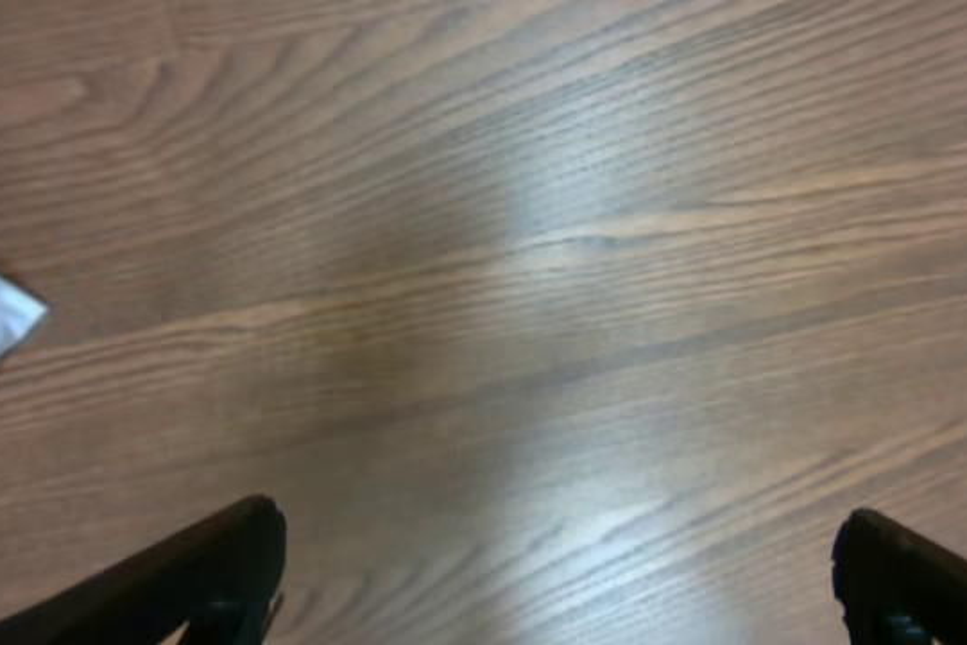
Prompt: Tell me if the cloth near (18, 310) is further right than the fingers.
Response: nope

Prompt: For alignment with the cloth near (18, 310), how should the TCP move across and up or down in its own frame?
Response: left: 262 mm and down: 44 mm

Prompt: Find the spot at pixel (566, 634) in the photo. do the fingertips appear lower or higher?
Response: higher

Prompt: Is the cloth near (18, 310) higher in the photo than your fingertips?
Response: yep

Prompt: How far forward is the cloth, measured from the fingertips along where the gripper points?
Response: around 180 mm

